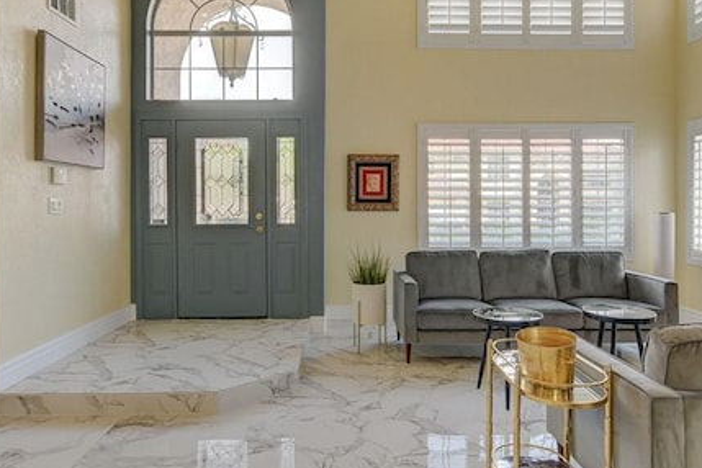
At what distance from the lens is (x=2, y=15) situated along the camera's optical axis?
3.36 m

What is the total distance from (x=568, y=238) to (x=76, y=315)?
5.00m

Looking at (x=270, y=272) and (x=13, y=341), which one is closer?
(x=13, y=341)

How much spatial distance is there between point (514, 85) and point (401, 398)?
12.4 feet

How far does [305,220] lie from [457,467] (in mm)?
3177

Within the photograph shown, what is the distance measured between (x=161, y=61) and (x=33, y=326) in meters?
3.09

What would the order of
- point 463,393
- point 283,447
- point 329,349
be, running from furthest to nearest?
point 329,349 > point 463,393 > point 283,447

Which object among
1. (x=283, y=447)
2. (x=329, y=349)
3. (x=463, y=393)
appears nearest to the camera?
(x=283, y=447)

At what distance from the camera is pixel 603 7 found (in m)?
5.78

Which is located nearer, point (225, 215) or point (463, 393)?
point (463, 393)

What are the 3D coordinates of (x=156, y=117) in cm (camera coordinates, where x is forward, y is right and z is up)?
(548, -206, 124)

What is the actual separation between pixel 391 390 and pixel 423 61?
11.9 ft

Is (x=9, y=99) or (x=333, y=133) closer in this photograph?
(x=9, y=99)

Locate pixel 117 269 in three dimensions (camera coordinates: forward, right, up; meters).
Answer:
(5.26, -2.33, -0.34)

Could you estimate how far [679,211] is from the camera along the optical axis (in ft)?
19.3

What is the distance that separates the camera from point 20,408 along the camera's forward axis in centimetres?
346

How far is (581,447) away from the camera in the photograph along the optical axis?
8.22ft

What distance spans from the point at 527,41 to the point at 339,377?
13.7 feet

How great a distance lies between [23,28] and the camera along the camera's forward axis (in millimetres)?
3590

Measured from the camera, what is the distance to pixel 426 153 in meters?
5.86

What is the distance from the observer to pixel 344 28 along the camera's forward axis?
576cm

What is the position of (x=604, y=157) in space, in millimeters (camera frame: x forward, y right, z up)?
(5884, 2843, 861)

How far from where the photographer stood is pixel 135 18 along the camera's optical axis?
5402 mm
